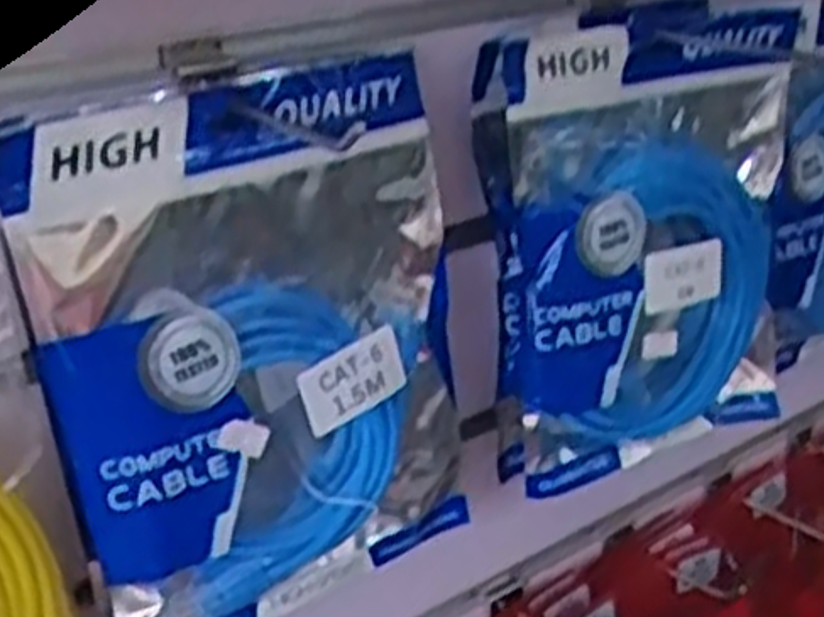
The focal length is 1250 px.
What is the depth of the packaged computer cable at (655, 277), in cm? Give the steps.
Endpoints: (630, 7), (630, 464)
Actual span ≈ 22.5 cm
Span in pixels = 464 − 7 = 457 px
Distance from the camera = focal length × actual span ÷ span in pixels = 1250 × 22.5 ÷ 457 = 61.5 cm
